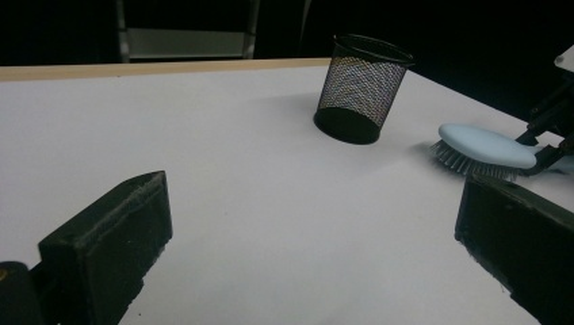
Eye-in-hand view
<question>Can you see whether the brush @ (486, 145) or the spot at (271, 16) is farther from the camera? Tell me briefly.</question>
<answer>The spot at (271, 16) is the farther one.</answer>
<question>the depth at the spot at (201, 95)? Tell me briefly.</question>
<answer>The camera is 0.354 m from the spot at (201, 95).</answer>
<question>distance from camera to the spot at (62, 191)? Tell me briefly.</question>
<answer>It's 0.198 m away.</answer>
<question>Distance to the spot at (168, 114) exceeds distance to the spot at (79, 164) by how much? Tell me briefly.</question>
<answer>Around 0.082 m deeper.</answer>
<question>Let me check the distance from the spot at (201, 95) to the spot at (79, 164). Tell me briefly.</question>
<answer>Straight line: 0.166 m.</answer>
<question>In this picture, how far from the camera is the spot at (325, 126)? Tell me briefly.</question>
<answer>Close to 0.339 m.</answer>
